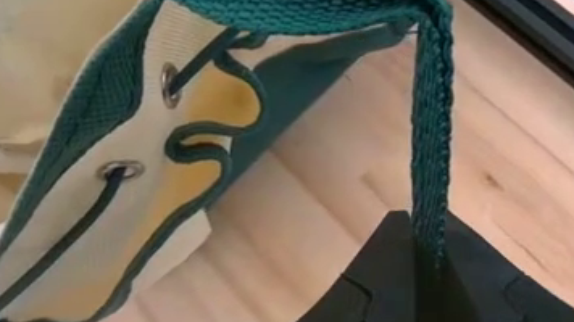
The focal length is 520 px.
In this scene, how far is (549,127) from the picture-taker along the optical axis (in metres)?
0.240

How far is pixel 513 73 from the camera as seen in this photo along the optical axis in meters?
0.252

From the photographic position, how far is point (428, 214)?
0.087 meters

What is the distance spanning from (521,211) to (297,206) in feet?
0.348

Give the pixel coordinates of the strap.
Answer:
[429,198]

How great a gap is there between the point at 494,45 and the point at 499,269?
0.214 metres

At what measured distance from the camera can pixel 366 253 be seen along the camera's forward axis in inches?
3.21

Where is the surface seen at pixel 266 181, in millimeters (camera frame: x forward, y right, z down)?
(264, -9, 10)

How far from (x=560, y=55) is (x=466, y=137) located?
0.061 m

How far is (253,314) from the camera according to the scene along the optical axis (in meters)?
0.245

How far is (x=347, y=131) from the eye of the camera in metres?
0.262

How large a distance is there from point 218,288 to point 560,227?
16.1 cm

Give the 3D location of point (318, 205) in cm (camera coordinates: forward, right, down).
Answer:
(25.4, 1.6, 2.1)

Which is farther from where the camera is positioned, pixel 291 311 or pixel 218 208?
pixel 218 208

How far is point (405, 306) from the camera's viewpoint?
65 mm

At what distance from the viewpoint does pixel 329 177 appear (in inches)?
10.11
